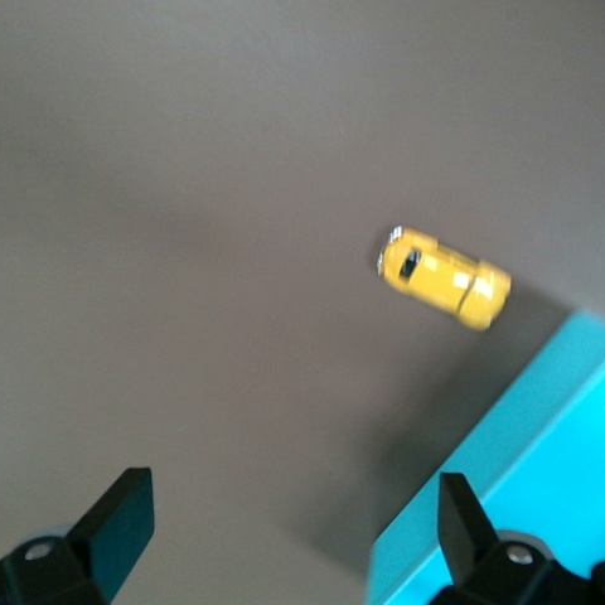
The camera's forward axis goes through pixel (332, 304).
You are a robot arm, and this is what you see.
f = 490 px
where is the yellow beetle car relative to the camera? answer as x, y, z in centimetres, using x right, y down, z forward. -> (7.2, -2.7, 37.9)
